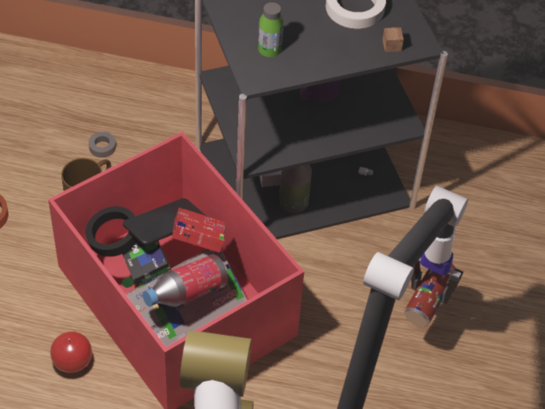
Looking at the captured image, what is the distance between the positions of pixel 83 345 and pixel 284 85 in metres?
0.61

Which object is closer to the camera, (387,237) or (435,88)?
(435,88)

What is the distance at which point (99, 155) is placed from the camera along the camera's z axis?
278.1cm

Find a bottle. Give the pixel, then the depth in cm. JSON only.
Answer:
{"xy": [187, 282], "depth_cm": 236.0}

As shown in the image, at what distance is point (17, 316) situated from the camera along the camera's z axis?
99.86 inches

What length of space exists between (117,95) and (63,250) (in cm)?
50.7

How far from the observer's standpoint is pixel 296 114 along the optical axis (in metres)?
2.57

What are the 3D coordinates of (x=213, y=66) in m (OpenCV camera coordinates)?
(-0.133, -0.310, 2.926)

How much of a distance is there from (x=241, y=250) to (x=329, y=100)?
34.6 centimetres

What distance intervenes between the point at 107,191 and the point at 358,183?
55.3 centimetres

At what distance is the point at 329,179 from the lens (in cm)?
276.4

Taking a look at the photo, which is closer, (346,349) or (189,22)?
(346,349)

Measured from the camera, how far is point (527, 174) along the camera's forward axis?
2.81 metres

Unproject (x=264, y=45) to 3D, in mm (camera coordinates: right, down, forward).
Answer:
(-14, -284, 2332)

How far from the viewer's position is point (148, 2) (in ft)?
13.00

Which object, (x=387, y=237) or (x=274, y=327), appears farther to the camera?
(x=387, y=237)

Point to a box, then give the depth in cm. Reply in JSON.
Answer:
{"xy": [146, 262], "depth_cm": 246.0}

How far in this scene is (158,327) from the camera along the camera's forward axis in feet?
7.92

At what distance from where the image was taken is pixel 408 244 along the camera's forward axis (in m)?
2.02
